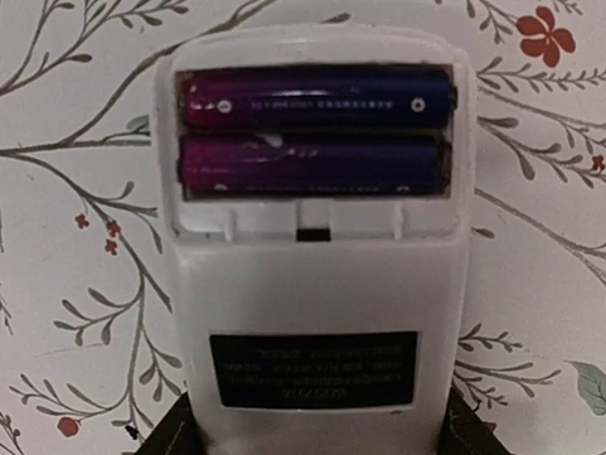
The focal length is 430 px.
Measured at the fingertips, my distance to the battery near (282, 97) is 7.3 cm.
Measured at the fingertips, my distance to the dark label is 3.0 cm.
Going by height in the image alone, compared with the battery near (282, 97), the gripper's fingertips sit lower.
